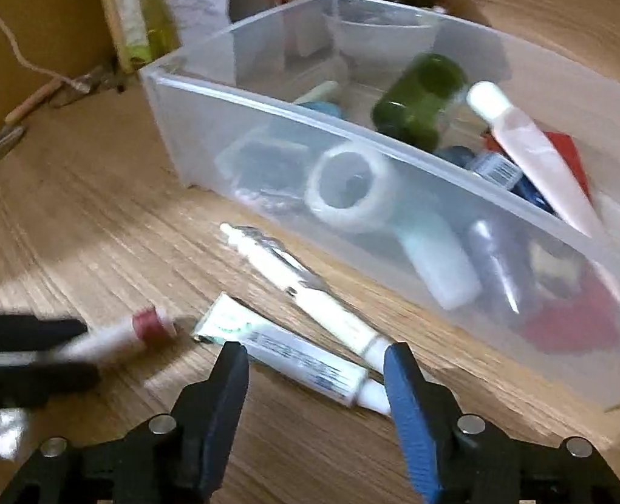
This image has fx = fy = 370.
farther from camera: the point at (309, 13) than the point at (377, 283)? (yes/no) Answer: Yes.
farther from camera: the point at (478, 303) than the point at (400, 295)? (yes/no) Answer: No.
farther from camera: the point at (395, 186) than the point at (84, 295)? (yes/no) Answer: No.
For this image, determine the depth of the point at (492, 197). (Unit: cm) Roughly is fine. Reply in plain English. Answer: Seen from the camera, the point at (492, 197) lies at a depth of 9 cm.
